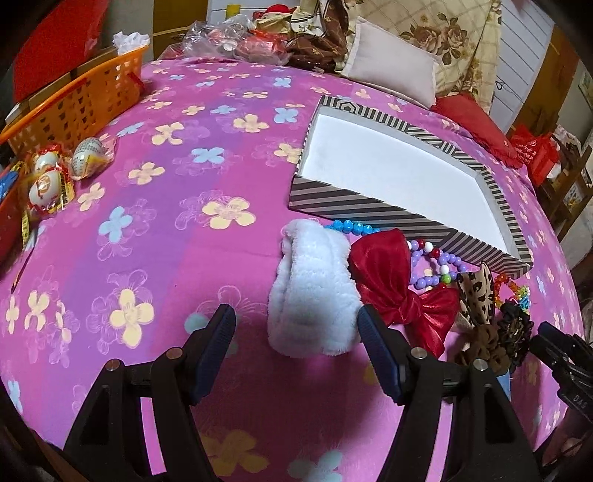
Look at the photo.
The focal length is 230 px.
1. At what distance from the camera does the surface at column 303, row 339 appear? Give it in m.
Approximately 0.108 m.
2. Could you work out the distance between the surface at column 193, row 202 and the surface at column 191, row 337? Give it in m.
They're about 0.136 m apart.
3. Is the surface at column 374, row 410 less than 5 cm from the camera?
No.
